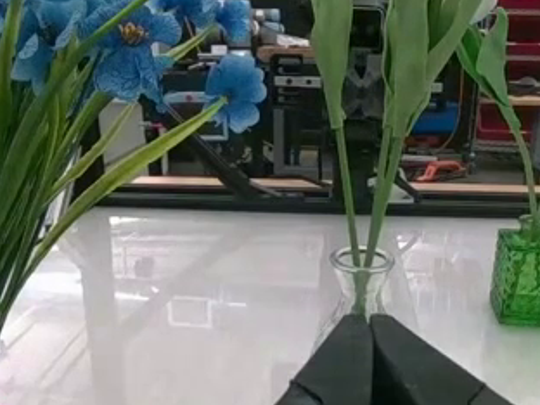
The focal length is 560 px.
closest between the point at (x=71, y=357) and the point at (x=49, y=94) - the point at (x=49, y=94)
the point at (x=135, y=239) range from camera - 66.9cm
deeper of the point at (x=23, y=66) and the point at (x=101, y=333) - the point at (x=101, y=333)
the point at (x=507, y=156) depth - 403.2cm
